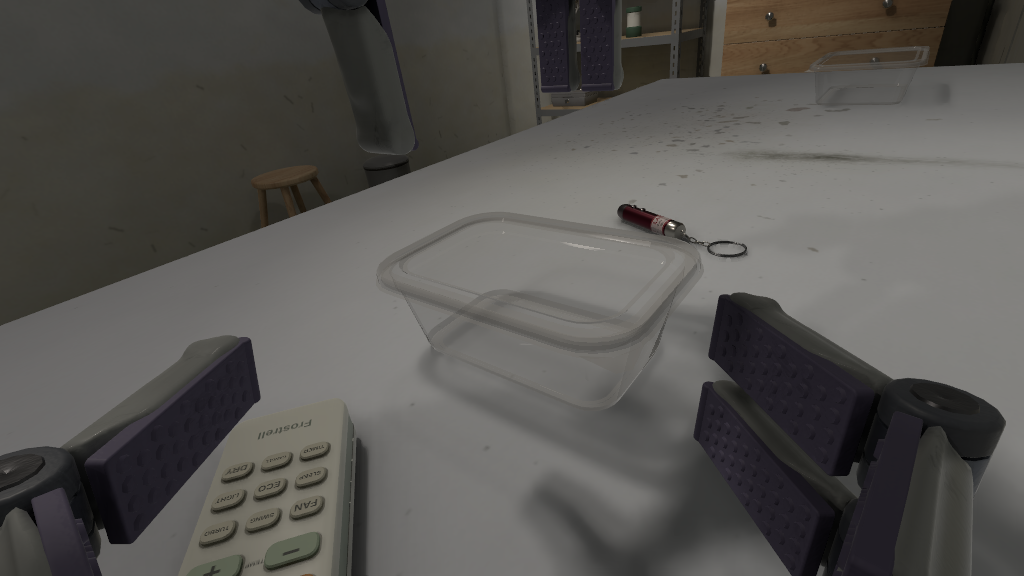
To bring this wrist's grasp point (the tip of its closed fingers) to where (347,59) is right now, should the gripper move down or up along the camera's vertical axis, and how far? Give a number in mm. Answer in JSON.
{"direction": "up", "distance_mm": 93}

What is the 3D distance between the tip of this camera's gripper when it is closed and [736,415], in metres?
0.064

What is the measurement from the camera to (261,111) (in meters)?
2.253

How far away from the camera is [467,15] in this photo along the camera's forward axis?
312.2 centimetres

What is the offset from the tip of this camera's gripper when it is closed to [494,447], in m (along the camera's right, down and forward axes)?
(-0.001, 0.047, 0.075)

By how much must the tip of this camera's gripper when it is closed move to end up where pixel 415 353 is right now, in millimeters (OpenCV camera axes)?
(-48, 16, 143)

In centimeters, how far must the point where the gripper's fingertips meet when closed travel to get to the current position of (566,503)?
8.0

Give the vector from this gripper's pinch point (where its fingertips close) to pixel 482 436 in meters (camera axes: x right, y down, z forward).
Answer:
(-0.006, 0.044, 0.081)

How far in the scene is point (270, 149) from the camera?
2322 millimetres

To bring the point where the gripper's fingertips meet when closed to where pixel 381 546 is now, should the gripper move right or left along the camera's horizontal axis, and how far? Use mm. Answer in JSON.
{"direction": "left", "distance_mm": 40}

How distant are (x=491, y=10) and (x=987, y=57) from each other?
8.742 feet

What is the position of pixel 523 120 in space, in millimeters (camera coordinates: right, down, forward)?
(87, -1269, 3595)

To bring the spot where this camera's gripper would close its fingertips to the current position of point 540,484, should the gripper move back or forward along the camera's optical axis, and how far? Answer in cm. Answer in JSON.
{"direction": "forward", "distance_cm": 5.6}

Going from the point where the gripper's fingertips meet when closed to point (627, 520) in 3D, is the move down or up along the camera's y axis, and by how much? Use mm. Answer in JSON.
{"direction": "down", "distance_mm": 60}

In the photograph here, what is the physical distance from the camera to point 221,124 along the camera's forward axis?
2133 mm

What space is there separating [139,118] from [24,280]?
2.404 ft

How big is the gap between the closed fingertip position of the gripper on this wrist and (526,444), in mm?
88

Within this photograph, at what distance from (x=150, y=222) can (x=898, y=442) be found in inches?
99.05

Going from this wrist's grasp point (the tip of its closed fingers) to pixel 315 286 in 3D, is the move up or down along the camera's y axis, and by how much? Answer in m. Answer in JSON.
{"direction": "up", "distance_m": 0.023}

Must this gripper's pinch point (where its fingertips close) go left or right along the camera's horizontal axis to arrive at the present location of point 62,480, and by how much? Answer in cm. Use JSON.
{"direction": "left", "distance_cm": 6.3}
